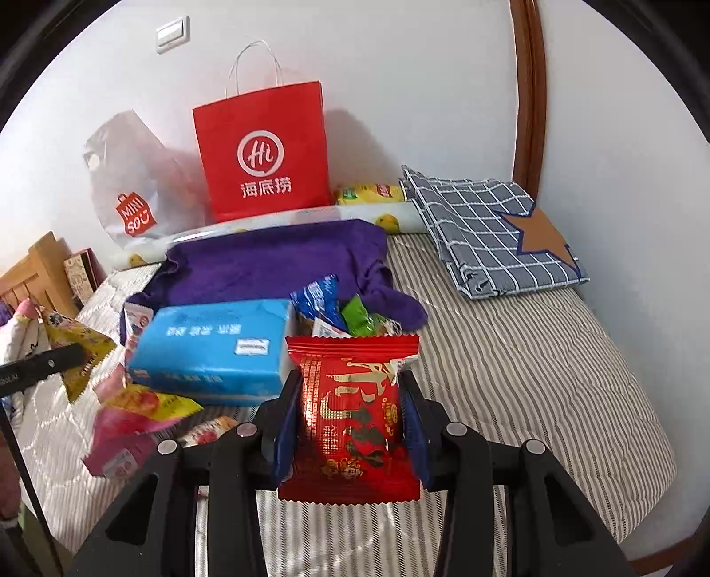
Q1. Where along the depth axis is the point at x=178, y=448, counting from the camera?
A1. The depth is 2.4 inches.

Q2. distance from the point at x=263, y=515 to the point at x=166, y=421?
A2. They're about 3.8 inches apart.

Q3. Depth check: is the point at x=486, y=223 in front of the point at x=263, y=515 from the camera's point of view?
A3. no

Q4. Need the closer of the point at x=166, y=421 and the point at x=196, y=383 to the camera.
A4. The point at x=166, y=421, it seems.

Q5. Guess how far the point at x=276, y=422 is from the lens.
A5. About 3.0 inches from the camera.

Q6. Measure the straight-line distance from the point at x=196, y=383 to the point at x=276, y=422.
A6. roughly 6.1 inches

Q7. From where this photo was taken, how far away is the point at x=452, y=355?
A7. The camera is 10.1 inches from the point at x=452, y=355.

